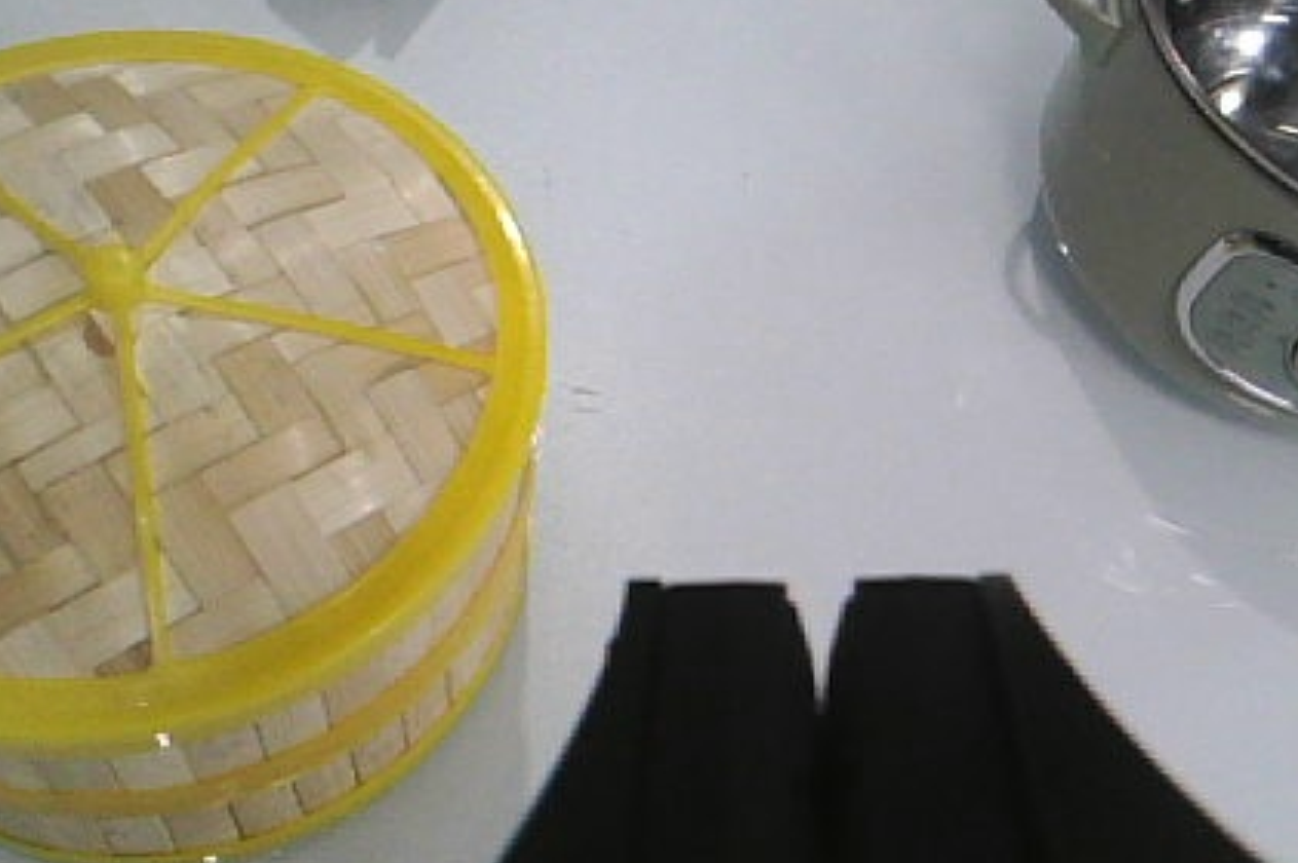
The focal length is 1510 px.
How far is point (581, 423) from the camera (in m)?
0.588
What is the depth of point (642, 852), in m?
0.083
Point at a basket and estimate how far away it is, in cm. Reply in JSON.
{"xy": [186, 334], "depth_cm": 40.0}
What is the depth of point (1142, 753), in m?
0.090
